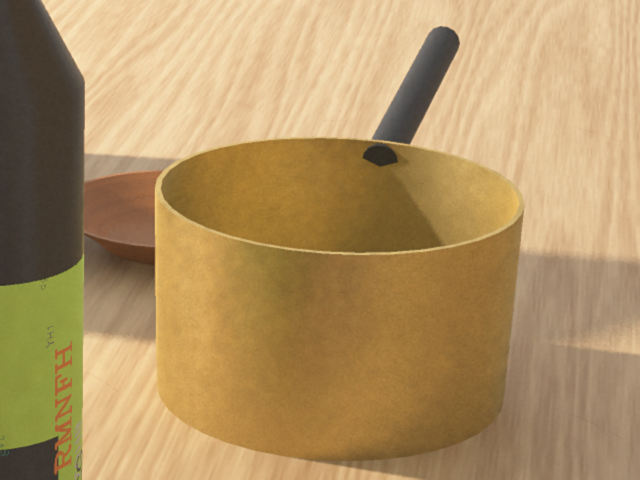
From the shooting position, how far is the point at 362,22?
6.641 feet

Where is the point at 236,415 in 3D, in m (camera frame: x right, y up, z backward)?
(-0.043, -0.091, -1.149)

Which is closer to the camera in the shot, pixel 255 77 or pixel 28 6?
pixel 28 6

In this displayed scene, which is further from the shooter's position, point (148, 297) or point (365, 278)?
point (148, 297)

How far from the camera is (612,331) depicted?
1330mm

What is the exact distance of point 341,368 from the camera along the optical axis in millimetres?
1124

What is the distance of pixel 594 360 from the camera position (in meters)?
1.29

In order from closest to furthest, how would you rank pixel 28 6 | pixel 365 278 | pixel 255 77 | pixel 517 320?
pixel 28 6, pixel 365 278, pixel 517 320, pixel 255 77

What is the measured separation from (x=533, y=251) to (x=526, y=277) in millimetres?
51

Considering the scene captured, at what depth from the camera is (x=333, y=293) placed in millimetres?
1109

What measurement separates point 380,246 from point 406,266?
0.19m

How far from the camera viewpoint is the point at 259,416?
1.14 metres

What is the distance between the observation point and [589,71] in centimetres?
189.6

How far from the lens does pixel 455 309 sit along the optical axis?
1.13 metres

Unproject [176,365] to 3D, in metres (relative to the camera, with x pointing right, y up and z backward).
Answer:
(-0.076, -0.067, -1.175)

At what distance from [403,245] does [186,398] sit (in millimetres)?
191

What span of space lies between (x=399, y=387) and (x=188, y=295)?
0.12 meters
